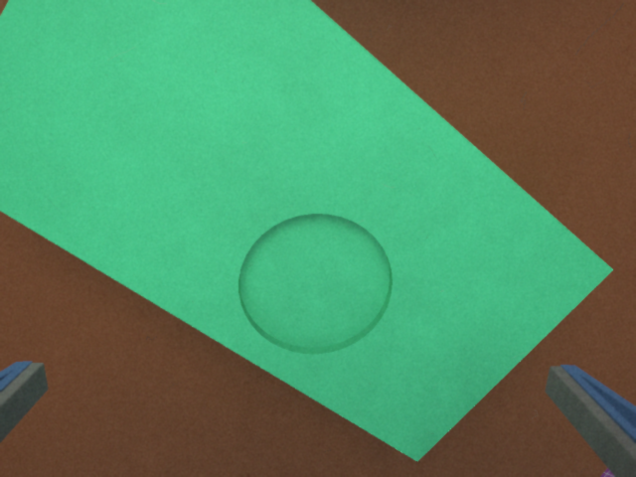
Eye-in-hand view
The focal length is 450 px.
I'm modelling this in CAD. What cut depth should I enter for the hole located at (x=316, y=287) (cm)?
0.4
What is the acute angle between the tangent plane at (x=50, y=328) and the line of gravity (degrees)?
90
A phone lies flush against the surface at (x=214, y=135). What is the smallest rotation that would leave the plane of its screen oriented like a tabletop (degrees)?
0
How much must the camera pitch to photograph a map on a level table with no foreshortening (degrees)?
20
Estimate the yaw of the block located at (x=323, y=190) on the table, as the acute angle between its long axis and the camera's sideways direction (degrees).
38
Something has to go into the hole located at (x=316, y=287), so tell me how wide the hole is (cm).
4.4
